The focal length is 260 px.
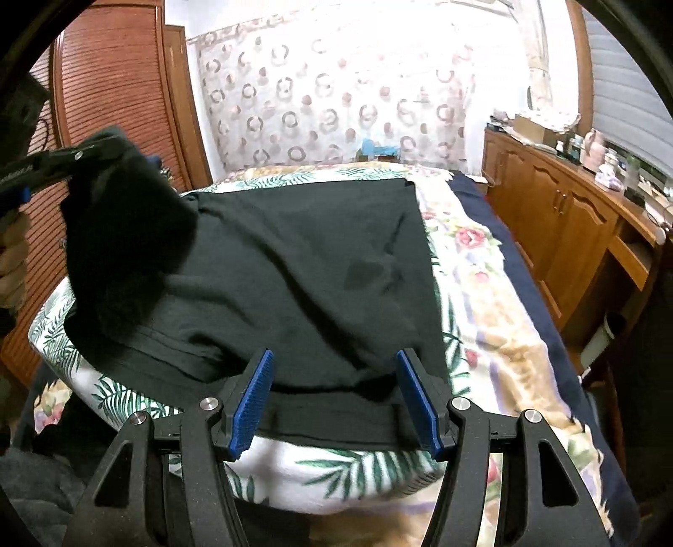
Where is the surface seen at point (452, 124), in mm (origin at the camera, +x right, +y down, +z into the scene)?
(889, -1280, 1577)

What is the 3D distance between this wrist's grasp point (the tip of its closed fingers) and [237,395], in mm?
60

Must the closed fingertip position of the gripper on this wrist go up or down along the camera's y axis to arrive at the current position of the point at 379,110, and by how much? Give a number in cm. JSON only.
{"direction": "up", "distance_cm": 140.2}

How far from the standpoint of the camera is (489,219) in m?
0.806

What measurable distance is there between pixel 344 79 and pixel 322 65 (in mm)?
208

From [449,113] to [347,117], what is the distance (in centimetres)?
79.2

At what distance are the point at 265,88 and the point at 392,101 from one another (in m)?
1.003

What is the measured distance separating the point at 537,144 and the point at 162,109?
205.0 cm

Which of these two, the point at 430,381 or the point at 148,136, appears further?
the point at 148,136

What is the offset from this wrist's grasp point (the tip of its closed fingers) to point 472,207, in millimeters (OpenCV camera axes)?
(525, -359, 751)

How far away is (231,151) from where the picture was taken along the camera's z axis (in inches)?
77.16

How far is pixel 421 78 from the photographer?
1377mm

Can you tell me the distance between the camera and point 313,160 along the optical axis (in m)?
1.967

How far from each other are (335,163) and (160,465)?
2.201 m

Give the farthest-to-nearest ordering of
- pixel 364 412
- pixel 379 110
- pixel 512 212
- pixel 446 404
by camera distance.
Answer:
pixel 379 110, pixel 512 212, pixel 364 412, pixel 446 404

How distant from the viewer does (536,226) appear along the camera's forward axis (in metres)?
1.101

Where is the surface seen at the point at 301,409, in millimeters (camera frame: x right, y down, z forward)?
(-20, 67, 137)

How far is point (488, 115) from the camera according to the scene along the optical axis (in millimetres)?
1466

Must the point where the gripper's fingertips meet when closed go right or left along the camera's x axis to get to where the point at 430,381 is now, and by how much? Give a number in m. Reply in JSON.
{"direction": "right", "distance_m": 0.034}

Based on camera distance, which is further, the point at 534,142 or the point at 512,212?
the point at 512,212

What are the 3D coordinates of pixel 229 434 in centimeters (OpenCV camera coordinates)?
(-3.1, 4.2, 6.4)

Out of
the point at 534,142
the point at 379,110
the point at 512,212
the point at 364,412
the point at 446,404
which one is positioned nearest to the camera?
the point at 446,404

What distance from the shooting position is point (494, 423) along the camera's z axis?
0.067m

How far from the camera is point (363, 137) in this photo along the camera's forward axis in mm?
1789

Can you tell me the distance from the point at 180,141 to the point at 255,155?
0.991 metres

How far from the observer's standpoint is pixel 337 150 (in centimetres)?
188.6
